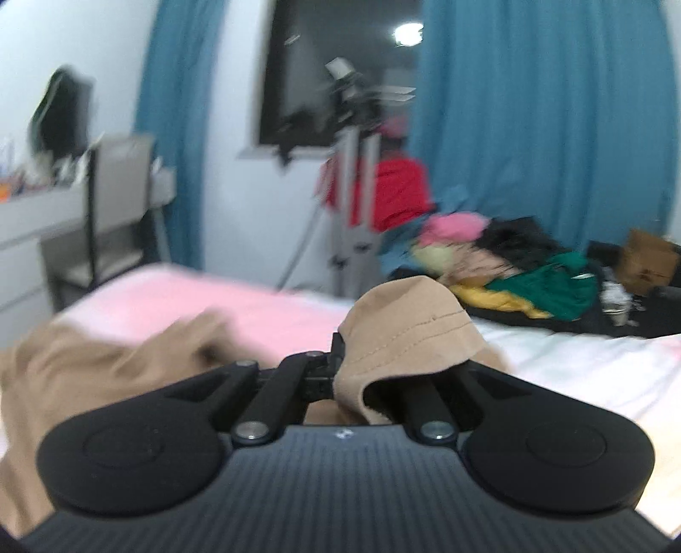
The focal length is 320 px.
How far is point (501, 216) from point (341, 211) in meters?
0.80

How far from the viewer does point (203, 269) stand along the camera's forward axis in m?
1.66

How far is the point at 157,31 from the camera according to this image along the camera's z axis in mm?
1178

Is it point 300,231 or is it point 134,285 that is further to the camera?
point 300,231

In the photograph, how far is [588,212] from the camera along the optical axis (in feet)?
3.67

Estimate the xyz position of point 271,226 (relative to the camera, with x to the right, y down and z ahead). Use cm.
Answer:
(-36.0, -19.1, 150.8)

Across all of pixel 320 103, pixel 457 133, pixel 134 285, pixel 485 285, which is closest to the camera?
pixel 134 285

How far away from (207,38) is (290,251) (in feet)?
4.07

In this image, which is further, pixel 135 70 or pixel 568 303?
pixel 135 70

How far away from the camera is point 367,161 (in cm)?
97.9

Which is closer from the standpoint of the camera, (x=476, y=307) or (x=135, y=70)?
(x=476, y=307)

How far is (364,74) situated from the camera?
1333 mm

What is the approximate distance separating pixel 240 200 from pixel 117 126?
86.1 centimetres

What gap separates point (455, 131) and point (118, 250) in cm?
155.0

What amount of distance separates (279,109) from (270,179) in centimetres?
38.3

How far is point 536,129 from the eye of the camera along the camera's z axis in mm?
1096

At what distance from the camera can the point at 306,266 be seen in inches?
60.20

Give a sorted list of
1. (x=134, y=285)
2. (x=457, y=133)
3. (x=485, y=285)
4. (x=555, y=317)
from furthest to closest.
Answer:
(x=457, y=133) → (x=485, y=285) → (x=555, y=317) → (x=134, y=285)

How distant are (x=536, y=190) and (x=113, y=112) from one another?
6.965 feet

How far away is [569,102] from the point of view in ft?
3.31

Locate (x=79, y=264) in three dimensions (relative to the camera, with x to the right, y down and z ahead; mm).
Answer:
(-1090, -2, 954)

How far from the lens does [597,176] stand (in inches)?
41.64

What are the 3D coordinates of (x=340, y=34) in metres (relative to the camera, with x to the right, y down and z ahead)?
(-0.027, -1.168, 1.289)
